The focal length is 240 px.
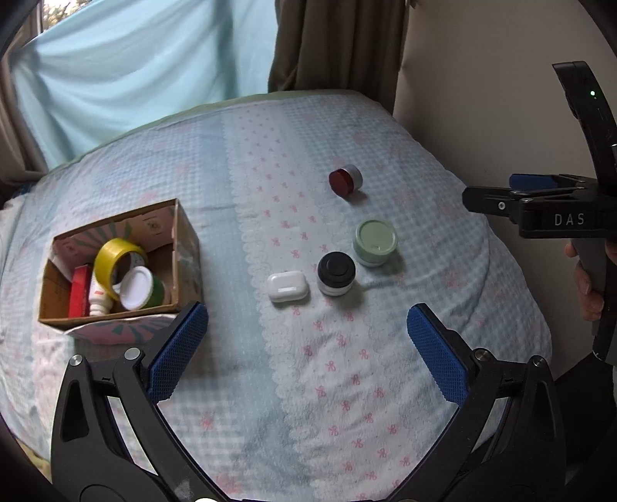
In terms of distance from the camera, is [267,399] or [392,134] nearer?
[267,399]

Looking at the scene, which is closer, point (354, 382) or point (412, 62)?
point (354, 382)

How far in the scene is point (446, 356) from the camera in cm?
7.3

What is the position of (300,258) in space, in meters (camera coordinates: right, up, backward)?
(-0.014, -0.032, -0.374)

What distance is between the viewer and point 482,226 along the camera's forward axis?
15.97 inches

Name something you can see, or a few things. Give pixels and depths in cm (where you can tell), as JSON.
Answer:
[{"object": "open cardboard box", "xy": [185, 247], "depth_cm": 29.9}, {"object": "black lid", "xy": [336, 273], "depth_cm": 31.4}, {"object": "pale green lid", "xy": [375, 243], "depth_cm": 34.9}, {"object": "small white bottle", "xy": [98, 299]}, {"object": "white earbud case", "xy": [288, 291], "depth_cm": 32.8}, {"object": "red box", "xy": [80, 291]}]

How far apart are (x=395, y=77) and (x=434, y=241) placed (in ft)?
2.327

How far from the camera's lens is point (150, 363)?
6.4 cm

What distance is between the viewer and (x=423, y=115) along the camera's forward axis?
0.707 m

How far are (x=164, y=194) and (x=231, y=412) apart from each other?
0.426m

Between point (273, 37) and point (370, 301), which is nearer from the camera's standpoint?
point (370, 301)

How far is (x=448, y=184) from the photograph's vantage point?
48.4 centimetres

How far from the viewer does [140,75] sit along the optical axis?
0.600m

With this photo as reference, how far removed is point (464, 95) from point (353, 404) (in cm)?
80.4

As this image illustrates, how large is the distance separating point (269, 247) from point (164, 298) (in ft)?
0.613

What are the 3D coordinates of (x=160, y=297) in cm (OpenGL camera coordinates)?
(-21.3, -8.5, -28.8)

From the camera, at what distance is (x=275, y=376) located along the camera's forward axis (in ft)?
0.886

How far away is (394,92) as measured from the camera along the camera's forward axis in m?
0.772
